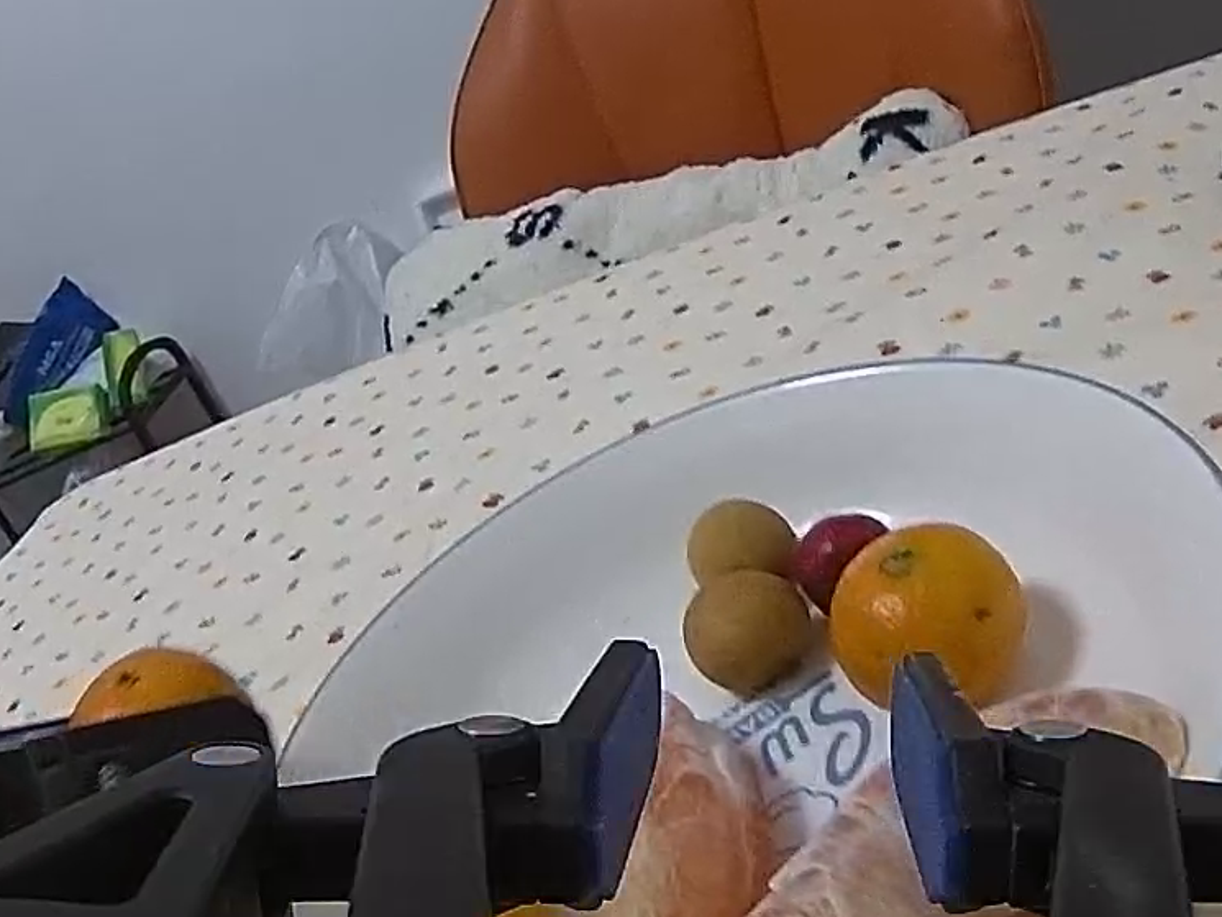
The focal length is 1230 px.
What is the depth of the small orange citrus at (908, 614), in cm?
24.2
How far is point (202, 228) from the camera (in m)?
1.83
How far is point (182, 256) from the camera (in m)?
1.85
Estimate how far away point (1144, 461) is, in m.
0.24
